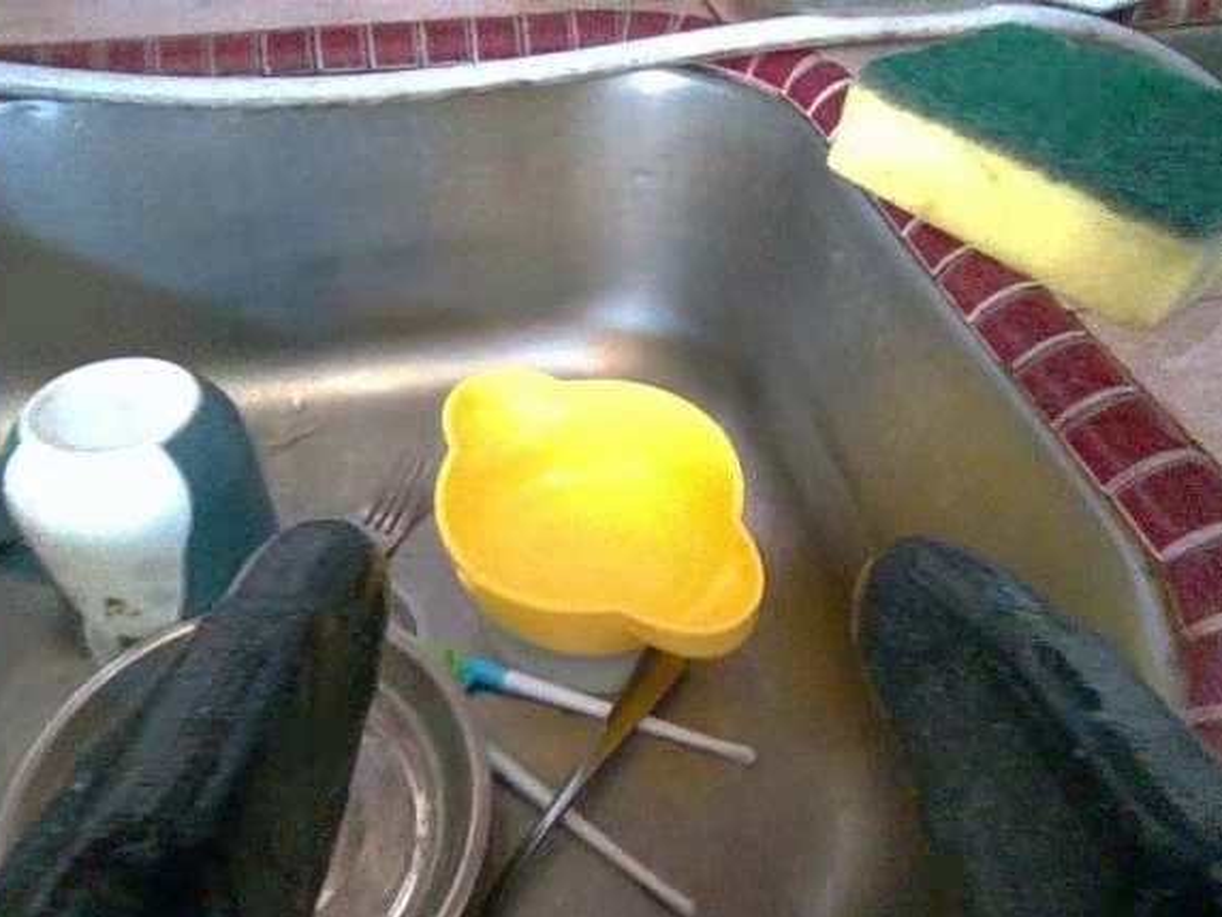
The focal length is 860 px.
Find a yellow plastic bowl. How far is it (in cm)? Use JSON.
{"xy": [588, 496], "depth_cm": 30.3}
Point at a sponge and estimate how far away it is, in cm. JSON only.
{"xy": [1077, 161], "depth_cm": 19.6}
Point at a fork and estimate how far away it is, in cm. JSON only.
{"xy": [398, 503], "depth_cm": 36.3}
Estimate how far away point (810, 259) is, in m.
0.286
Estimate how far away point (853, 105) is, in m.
0.228
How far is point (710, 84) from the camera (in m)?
0.309
